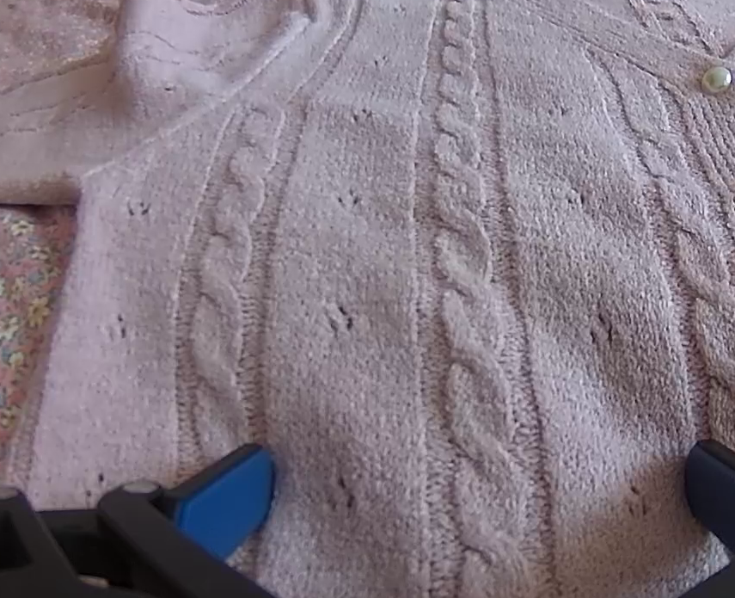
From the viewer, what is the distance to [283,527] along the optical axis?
0.142m

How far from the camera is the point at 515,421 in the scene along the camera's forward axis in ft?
0.489

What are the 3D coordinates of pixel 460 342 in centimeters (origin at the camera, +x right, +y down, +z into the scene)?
(2.4, 1.1, 16.4)

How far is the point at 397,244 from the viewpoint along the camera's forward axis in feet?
0.627

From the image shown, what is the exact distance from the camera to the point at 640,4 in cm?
28.4

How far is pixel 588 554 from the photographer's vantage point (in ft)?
0.405

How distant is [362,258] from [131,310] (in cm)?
7.6

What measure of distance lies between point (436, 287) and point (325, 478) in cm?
6.3

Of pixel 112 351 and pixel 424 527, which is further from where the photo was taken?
pixel 112 351

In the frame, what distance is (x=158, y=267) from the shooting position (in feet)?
0.662

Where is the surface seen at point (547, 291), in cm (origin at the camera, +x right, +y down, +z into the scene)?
(5.0, -0.2, 17.3)

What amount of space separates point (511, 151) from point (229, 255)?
0.101 m

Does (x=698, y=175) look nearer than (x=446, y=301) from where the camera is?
No

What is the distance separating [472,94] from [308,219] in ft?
0.305

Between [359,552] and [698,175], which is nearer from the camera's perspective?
[359,552]

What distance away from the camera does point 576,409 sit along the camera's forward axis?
0.484 feet

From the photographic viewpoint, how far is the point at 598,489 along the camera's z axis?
0.437ft
